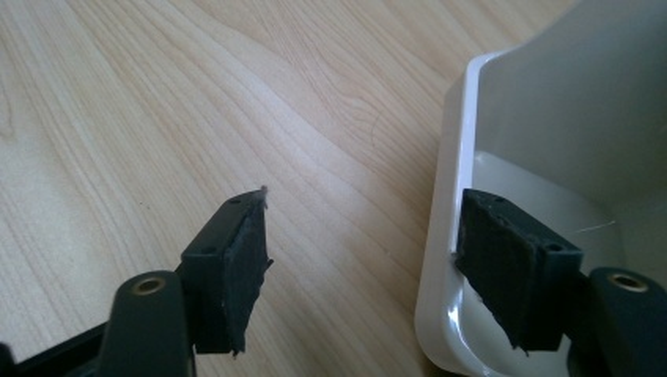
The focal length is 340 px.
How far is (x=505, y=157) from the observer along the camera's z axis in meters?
0.215

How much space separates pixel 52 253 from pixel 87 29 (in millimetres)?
116

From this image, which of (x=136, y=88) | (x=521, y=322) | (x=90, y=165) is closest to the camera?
(x=521, y=322)

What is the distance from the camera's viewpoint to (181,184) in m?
0.159

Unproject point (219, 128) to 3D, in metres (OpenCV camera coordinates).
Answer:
(-0.059, -0.031, 0.176)

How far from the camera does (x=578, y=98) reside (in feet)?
0.568

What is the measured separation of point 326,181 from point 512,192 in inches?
4.62

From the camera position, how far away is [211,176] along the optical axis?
16.5cm

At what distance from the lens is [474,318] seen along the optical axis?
6.67 inches

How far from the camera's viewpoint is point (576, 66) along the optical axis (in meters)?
0.162

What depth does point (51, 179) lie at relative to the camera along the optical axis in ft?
0.465

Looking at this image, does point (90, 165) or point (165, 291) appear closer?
point (165, 291)

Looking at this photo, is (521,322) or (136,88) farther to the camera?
(136,88)

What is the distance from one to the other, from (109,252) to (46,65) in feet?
0.318

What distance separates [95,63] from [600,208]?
11.76 inches

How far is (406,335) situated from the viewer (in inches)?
6.51

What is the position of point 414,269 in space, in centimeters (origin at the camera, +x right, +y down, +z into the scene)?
(4.3, 4.3, 18.1)

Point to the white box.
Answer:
(551,118)
